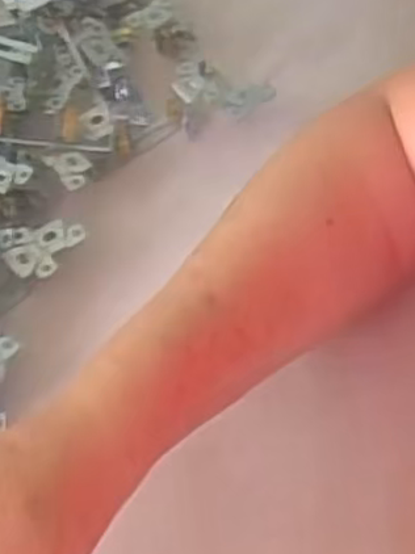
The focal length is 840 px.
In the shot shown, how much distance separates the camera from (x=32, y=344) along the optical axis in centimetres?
44.3

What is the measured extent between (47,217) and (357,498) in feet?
0.720

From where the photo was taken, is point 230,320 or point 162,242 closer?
point 230,320

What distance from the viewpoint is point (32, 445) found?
0.284 m

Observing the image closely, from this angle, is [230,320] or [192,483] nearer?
[230,320]

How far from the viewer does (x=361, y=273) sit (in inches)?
15.18

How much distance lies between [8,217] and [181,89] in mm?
124

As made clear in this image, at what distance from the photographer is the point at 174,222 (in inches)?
18.79

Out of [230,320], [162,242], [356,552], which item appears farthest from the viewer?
[162,242]

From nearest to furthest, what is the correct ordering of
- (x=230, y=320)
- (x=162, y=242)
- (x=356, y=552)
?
(x=230, y=320) < (x=356, y=552) < (x=162, y=242)

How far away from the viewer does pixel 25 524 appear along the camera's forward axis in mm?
272

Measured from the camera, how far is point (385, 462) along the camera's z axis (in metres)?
0.416

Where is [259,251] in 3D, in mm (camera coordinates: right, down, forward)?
(22, -11, 347)

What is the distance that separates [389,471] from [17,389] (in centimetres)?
18.7

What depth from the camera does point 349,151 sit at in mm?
375

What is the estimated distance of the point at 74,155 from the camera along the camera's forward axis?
0.471 metres

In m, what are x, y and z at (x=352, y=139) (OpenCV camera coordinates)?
(0.067, -0.063, 0.381)

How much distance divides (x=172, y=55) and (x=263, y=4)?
78 millimetres

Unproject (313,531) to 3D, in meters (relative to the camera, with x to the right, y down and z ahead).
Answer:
(0.050, 0.118, 0.404)

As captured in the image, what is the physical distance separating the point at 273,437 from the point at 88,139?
0.196 metres

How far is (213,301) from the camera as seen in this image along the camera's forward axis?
33.6cm

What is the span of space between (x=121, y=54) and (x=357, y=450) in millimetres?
270
